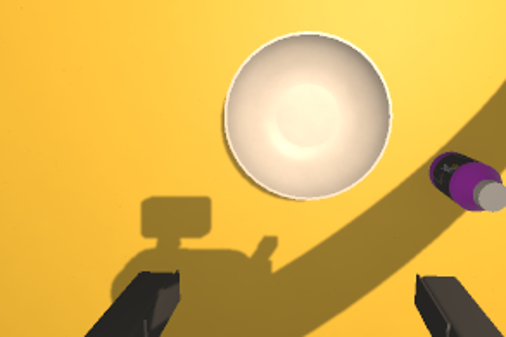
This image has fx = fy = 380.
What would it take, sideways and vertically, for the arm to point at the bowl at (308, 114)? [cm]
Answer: Approximately 1.0 centimetres to the right and 3.6 centimetres up.
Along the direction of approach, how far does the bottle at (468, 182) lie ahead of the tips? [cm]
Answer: The bottle at (468, 182): 25.4 centimetres.
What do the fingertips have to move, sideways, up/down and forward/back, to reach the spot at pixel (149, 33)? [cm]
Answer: 17.9 centimetres to the left, 13.2 centimetres up and 34.4 centimetres forward.
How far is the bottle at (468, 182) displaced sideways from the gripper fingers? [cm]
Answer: For the bottle at (468, 182): 17.4 centimetres to the right.
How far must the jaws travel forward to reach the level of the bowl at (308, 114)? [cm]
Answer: Roughly 34.0 centimetres ahead of the tips.
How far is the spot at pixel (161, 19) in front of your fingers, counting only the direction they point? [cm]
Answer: 34.4 centimetres or so.
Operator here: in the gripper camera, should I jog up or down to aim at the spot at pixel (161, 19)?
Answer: The gripper should go up.
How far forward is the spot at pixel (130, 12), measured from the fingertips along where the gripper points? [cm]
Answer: I'd say 34.4 centimetres.
